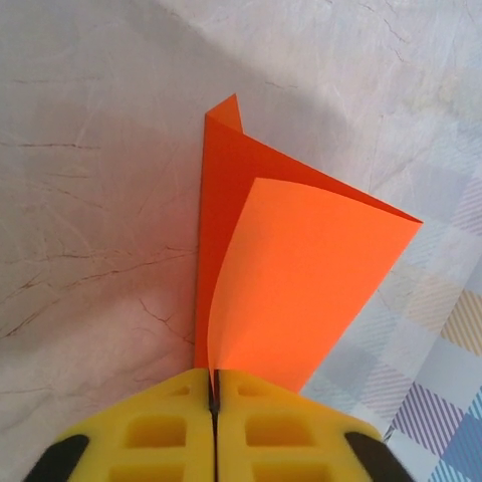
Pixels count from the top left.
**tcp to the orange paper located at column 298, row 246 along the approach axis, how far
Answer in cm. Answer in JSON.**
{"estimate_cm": 4.3}

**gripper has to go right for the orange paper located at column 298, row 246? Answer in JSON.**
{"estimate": true}

